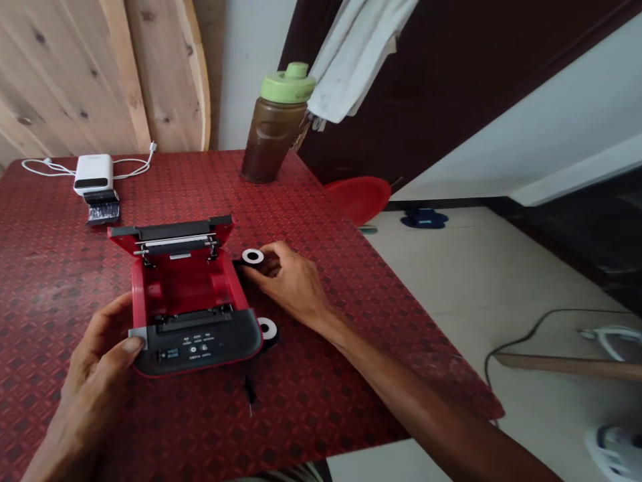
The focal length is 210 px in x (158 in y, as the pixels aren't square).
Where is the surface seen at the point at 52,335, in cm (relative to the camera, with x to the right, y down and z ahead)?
(-31.6, 16.5, 15.8)

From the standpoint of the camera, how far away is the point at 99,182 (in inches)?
11.29

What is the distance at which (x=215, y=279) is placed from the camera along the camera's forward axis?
0.779 ft

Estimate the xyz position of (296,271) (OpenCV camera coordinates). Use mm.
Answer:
(-28, 49, 284)

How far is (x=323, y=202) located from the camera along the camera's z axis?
0.530 meters

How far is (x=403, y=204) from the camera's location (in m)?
2.000

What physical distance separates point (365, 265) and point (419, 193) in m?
1.374

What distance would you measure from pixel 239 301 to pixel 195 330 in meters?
0.061

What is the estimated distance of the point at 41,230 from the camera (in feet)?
0.686

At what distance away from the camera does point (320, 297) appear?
289 millimetres

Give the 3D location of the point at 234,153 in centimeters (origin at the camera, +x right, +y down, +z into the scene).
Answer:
(-20.7, -30.8, 53.7)

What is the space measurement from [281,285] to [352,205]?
1113 mm

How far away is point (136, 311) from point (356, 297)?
32.4 centimetres

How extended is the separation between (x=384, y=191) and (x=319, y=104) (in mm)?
732

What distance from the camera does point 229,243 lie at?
0.360 m

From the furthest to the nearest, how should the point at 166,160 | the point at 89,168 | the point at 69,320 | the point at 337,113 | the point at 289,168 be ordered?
the point at 337,113, the point at 289,168, the point at 166,160, the point at 89,168, the point at 69,320

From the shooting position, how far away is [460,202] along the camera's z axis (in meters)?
2.295

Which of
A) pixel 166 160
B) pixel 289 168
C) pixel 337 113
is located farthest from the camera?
pixel 337 113

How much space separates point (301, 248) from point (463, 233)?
1955mm

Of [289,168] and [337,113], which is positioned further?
[337,113]

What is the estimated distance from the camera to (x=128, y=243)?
15.0 centimetres

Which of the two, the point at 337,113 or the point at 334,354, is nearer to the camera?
the point at 334,354

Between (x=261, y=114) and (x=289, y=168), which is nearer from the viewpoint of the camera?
(x=261, y=114)
